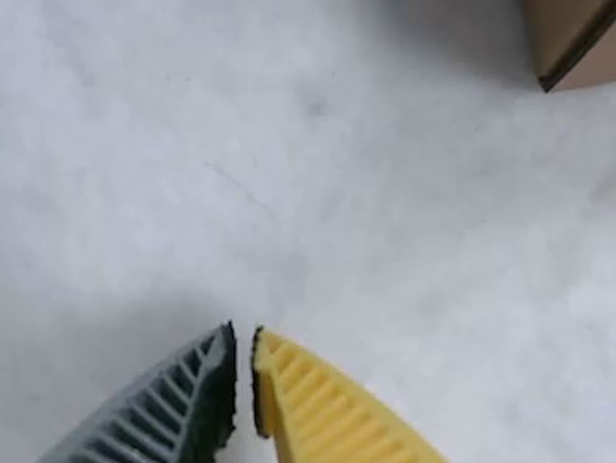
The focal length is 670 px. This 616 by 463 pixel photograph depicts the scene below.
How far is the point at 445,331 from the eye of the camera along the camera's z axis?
157mm

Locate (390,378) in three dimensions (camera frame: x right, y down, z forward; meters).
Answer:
(0.019, 0.034, 0.157)

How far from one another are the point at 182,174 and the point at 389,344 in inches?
2.63

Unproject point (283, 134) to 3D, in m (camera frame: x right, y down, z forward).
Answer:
(-0.006, -0.024, 0.169)

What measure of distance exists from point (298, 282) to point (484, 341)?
0.045 meters

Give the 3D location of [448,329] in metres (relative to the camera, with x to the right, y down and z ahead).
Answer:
(0.033, 0.023, 0.157)

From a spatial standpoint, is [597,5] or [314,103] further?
[314,103]

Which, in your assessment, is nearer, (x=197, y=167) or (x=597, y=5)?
(x=597, y=5)

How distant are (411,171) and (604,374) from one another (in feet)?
0.205

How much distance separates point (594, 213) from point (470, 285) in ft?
0.105

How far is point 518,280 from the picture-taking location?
157 millimetres

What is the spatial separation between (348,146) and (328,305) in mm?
39

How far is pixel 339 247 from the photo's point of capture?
163mm

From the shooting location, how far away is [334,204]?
16.5 cm

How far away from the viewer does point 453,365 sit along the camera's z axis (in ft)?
0.511

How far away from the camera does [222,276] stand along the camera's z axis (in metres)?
0.166

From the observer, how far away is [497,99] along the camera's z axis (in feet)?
0.536

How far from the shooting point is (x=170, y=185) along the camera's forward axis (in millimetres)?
171

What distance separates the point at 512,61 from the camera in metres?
0.164

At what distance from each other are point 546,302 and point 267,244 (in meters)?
0.066
